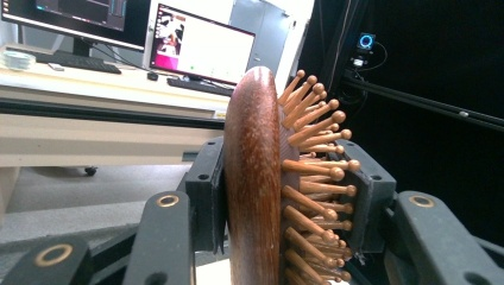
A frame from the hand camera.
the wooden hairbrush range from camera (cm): 7.5
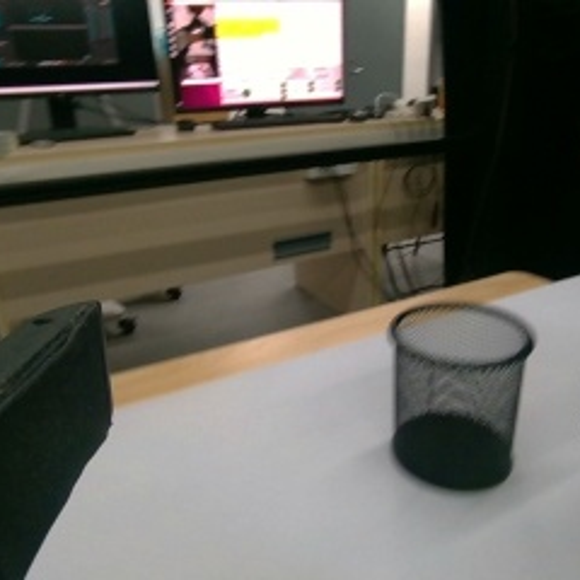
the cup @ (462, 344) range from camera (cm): 36.8
